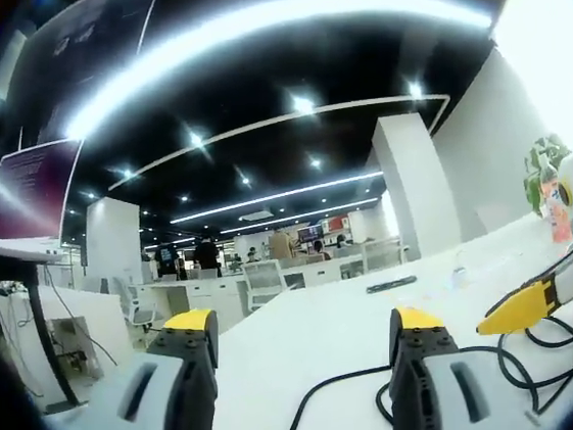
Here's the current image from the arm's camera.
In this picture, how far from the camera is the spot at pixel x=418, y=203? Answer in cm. around 231.5 cm
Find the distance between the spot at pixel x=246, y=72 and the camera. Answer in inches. around 79.5 in
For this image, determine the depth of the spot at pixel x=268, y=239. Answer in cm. around 514.4 cm
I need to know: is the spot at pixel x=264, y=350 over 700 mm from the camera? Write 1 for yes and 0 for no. 0
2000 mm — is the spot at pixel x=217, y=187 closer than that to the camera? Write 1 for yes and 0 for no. 0
